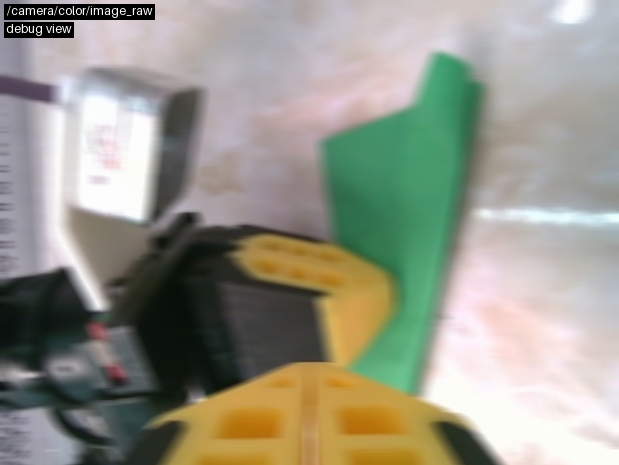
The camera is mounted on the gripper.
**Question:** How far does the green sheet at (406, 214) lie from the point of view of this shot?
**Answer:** 150 mm

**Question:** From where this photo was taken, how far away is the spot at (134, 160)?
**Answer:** 97 mm

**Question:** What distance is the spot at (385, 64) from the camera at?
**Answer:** 155 mm

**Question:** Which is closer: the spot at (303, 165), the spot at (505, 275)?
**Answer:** The spot at (505, 275)

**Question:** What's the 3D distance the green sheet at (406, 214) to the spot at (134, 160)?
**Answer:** 99 mm

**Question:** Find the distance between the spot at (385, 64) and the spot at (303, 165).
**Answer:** 60 mm

